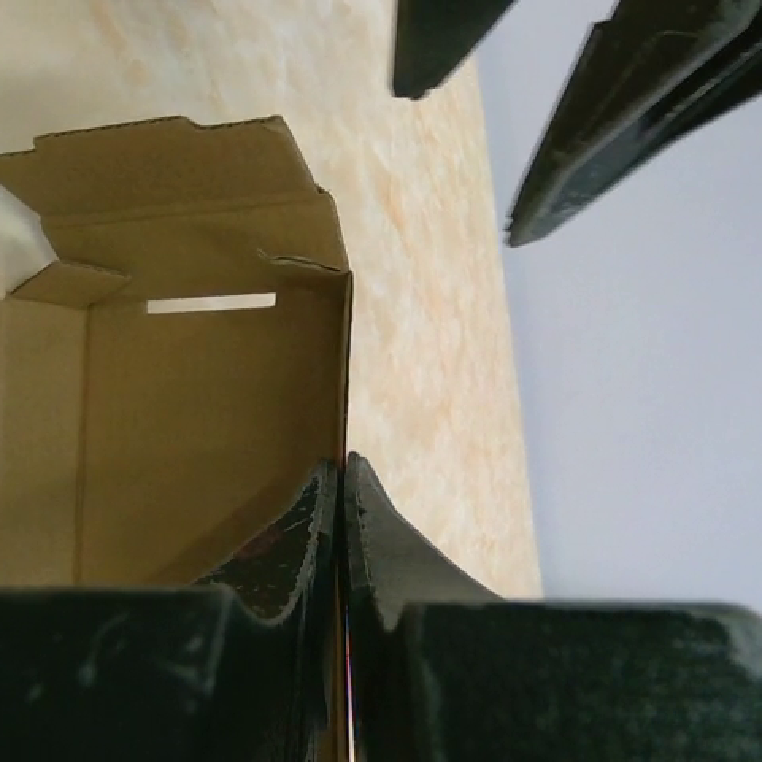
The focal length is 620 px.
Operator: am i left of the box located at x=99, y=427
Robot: No
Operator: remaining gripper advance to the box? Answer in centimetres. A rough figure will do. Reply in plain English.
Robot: About 3 centimeters, forward only.
